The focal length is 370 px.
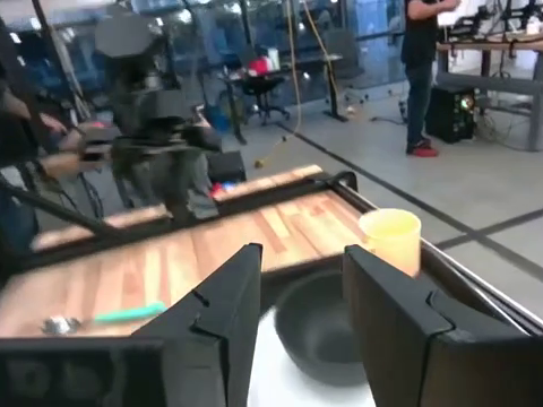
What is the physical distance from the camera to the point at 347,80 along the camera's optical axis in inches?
198.94

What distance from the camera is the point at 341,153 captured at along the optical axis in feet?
12.081

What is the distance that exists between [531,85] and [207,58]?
10.896ft

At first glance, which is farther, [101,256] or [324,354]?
[101,256]

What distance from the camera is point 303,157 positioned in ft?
12.159

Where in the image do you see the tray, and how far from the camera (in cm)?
[302, 300], 46.1 cm

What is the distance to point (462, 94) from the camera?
3.232 metres

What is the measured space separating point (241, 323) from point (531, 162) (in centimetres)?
341.4

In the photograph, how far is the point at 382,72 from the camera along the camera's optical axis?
16.887ft

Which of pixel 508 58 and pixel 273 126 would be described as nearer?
pixel 508 58

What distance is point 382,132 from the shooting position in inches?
160.18

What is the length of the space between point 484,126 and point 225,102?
2.908 meters

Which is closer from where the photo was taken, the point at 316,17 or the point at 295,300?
the point at 295,300

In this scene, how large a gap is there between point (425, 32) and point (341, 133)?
1667 mm

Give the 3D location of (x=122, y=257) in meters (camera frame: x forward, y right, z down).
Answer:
(0.758, -0.306, 0.110)

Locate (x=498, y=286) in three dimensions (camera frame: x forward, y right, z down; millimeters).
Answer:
(1710, 1064, 390)

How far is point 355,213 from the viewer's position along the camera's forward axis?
775 mm

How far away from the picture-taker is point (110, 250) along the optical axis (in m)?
0.796
